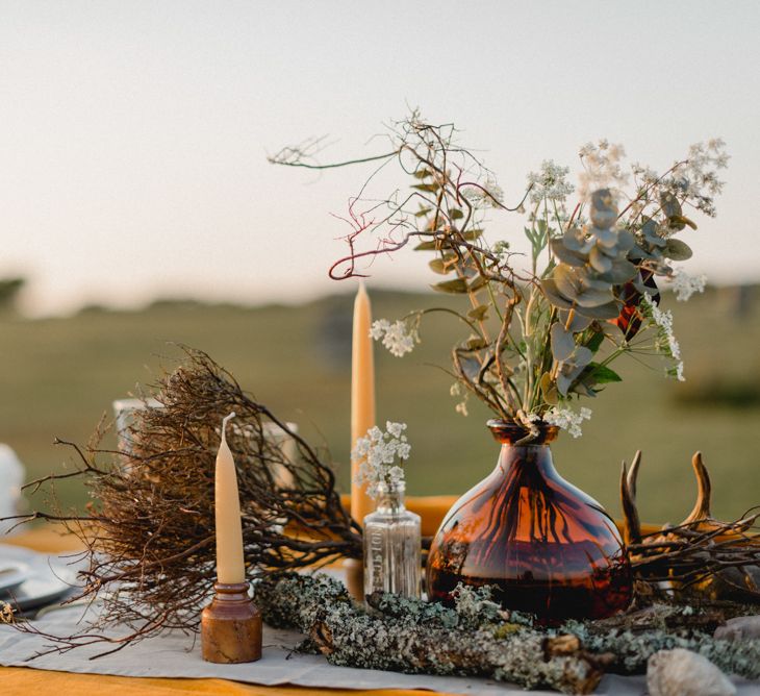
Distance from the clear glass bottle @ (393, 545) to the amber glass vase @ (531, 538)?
0.15 m.
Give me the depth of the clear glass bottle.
1.26 m.
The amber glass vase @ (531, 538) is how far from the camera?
1.17 m.
